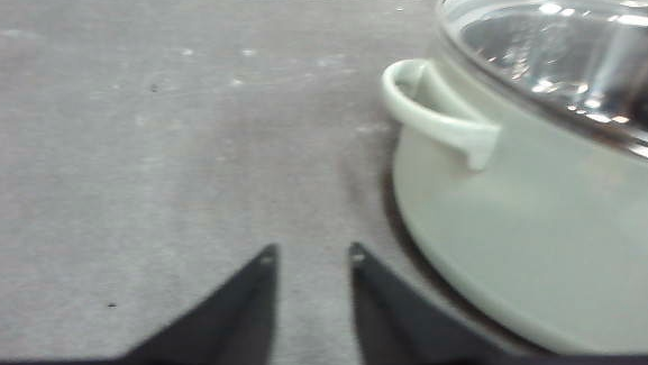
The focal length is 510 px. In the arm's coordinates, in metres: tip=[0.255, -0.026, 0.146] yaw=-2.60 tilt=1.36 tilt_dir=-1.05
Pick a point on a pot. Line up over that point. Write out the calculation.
Pot: pixel (531, 222)
Spot straight below the gripper: below the picture
Gap right in the picture ~ 0.101 m
Gap up in the picture ~ 0.079 m
Picture right, in the arm's axes = (cos(yaw), sin(yaw)) = (cos(-2.60), sin(-2.60)) = (-0.857, -0.516)
Picture up, in the arm's axes = (-sin(yaw), cos(yaw)) = (0.516, -0.857)
Move = gap right * picture right + gap up * picture up = 0.101 * (-0.857, -0.516) + 0.079 * (0.516, -0.857) = (-0.046, -0.120) m
Target = tip + move = (0.255, -0.026) + (-0.046, -0.120) = (0.209, -0.146) m
Distance to move = sqrt((-0.046)**2 + (-0.120)**2) = 0.129 m
Already lined up (within 0.02 m)? 0.129 >= 0.02, so no
